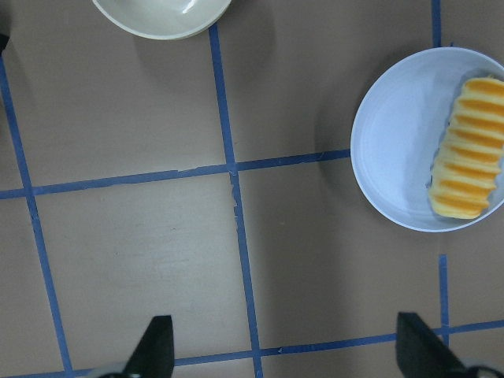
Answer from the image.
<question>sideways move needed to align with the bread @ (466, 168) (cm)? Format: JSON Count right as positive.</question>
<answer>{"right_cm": 20.9}</answer>
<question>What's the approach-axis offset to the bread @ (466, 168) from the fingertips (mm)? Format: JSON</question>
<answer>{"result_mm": 233}</answer>
